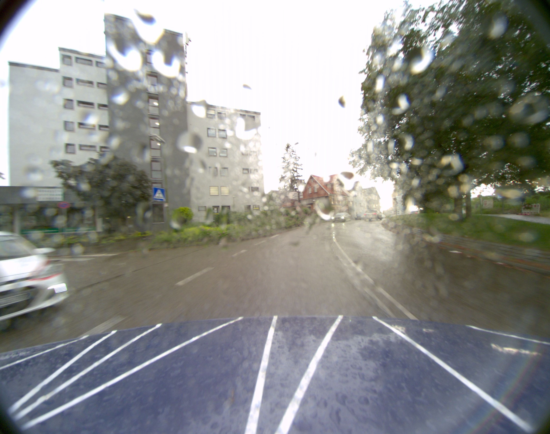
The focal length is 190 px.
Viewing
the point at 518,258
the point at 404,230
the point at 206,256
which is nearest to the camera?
the point at 518,258

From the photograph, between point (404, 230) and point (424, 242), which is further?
point (404, 230)

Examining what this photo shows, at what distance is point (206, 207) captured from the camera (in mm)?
26548

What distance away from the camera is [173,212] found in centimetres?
2458

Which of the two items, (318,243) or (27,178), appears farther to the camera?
(27,178)

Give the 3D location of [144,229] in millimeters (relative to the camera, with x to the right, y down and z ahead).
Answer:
(-15905, 1206, 23417)

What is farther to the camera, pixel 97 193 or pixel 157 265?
pixel 97 193

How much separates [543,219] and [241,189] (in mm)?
30779

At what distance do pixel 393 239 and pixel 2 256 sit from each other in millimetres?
14077

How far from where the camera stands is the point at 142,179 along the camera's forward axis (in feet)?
48.3

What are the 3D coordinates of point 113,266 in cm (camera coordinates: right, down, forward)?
(-614, 179, 729)

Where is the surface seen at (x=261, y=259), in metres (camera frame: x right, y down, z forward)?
(-0.56, 1.55, 7.42)

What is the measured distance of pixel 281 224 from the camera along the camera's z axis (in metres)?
17.4

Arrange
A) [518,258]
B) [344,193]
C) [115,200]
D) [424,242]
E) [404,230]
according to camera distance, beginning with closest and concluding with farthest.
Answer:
[518,258] < [424,242] < [404,230] < [115,200] < [344,193]

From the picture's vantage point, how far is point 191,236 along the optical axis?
10937mm

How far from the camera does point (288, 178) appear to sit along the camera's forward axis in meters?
60.5

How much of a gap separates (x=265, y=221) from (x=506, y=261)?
1239 cm

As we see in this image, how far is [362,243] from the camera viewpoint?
9.86m

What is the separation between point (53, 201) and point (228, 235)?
55.0ft

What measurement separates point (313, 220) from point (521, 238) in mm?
19277

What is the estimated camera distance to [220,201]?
2717 centimetres

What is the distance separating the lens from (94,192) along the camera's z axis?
1329 centimetres

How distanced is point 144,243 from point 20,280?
11404mm
